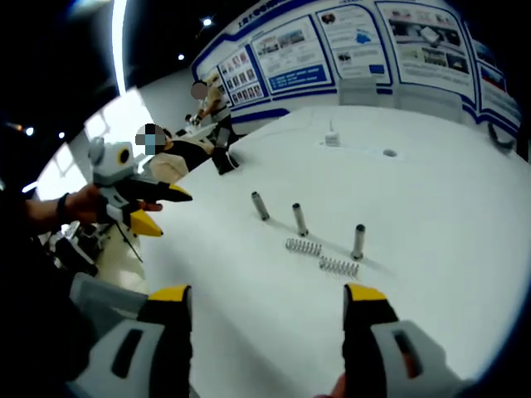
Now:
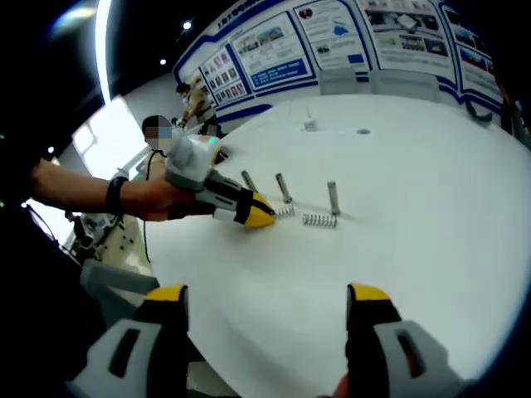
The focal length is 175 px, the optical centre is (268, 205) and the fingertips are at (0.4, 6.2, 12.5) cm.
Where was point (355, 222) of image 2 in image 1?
[378, 269]
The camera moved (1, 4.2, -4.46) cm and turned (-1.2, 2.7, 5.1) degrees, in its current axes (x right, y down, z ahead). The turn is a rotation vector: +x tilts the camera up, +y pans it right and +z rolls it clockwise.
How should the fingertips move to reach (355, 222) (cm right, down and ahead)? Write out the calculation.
In image 1: (378, 269)
Lens distortion: too large to triangulate
Estimated depth: about 22.7 cm
Right of the camera: about 12.5 cm
Down from the camera: about 2.5 cm
From the fingertips = (right, down, depth) - fingertips = (12.5, 2.5, 22.7) - (0.4, 6.2, 12.5) = (12.1, -3.7, 10.2) cm
Between the fingers? no
